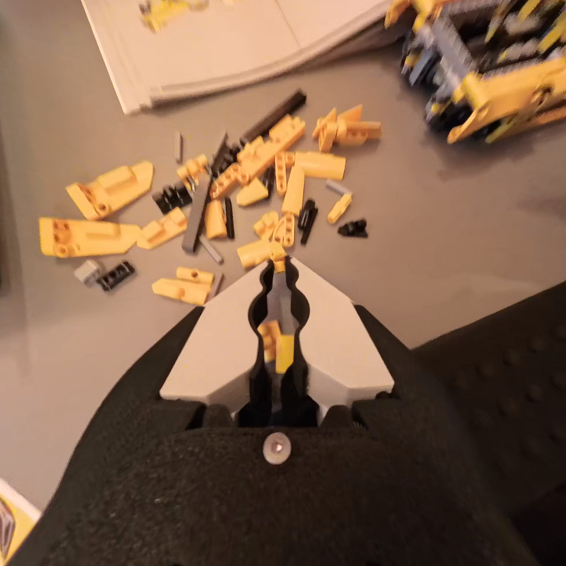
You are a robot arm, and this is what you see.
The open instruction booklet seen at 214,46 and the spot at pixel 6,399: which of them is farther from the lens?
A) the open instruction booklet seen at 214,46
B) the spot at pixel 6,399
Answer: A)
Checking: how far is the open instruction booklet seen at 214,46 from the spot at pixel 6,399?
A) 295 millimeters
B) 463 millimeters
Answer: A)
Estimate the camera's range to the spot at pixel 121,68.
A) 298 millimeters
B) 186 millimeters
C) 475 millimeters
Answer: B)
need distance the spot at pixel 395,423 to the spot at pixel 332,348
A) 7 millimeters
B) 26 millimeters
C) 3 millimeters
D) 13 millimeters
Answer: B)
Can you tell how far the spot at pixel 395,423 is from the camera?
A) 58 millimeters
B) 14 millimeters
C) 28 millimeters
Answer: A)
